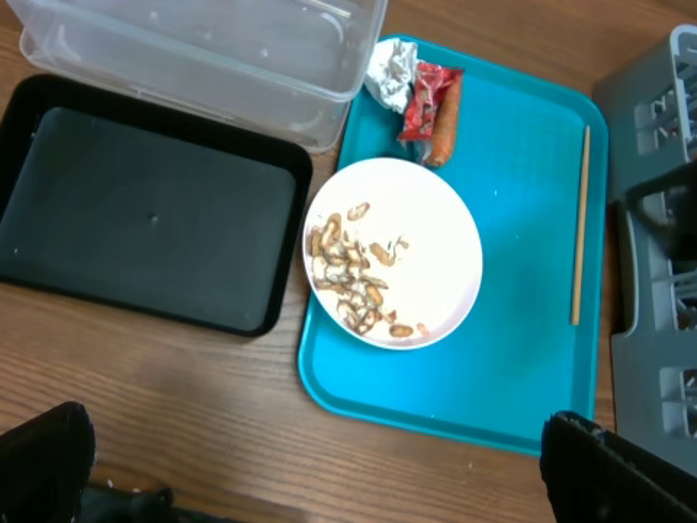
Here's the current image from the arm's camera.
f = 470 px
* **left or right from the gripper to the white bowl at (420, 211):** right
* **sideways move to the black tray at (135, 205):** left 172 millimetres
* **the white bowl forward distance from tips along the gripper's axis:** 381 millimetres
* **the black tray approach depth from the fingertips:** 348 millimetres
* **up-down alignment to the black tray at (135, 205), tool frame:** down 74 millimetres
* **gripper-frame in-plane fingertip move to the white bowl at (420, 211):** right 101 millimetres / down 91 millimetres
